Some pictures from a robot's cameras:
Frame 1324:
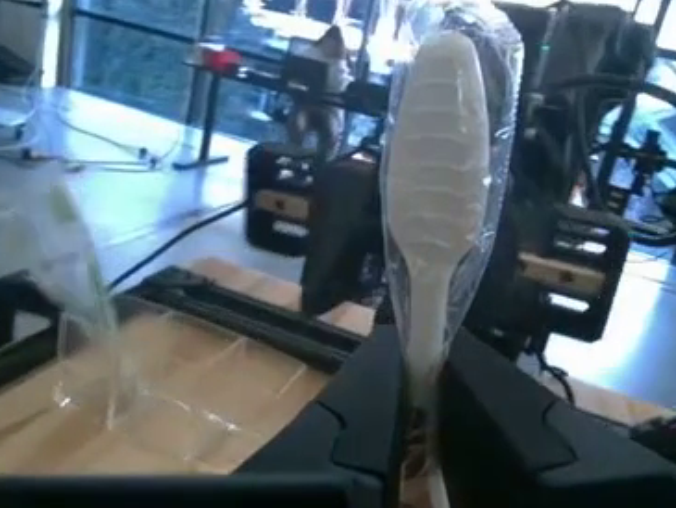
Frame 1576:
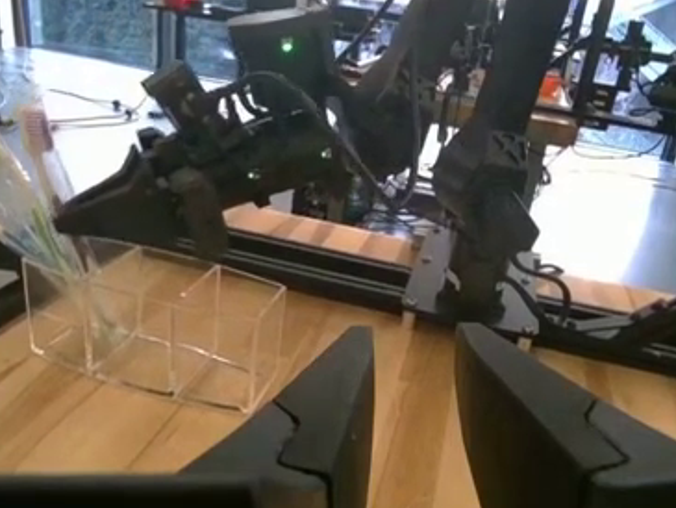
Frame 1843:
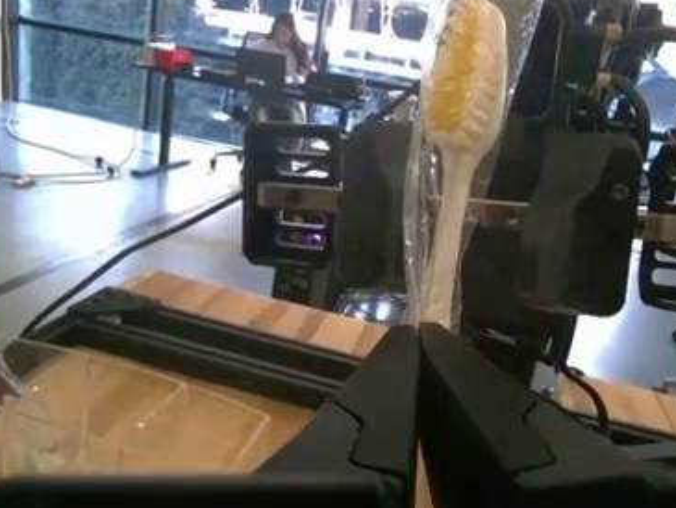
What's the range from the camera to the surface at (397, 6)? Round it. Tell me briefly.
Its depth is about 389 cm.
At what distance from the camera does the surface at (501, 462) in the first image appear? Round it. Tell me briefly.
7 cm.
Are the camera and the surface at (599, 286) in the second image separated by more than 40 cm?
yes
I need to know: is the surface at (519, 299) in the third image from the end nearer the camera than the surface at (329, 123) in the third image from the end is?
yes
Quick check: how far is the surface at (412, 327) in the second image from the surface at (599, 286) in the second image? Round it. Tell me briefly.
I get 26 cm.
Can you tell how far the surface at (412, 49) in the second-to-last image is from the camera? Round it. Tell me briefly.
Roughly 45 cm from the viewpoint.
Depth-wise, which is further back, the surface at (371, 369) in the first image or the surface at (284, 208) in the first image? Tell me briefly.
The surface at (284, 208) in the first image is the more distant one.
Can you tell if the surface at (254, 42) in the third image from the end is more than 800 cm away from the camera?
no
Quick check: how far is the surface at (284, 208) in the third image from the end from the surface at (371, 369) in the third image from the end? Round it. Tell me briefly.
Roughly 23 cm in a straight line.
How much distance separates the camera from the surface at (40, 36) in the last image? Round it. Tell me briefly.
That's 457 cm.
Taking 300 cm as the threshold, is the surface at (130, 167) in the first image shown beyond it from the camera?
yes
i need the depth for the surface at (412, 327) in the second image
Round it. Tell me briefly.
Estimated at 56 cm.
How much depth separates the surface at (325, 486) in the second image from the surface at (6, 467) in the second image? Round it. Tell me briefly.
31 cm.
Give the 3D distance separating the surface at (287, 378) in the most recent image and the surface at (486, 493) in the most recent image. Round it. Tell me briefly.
About 45 cm, straight-line.
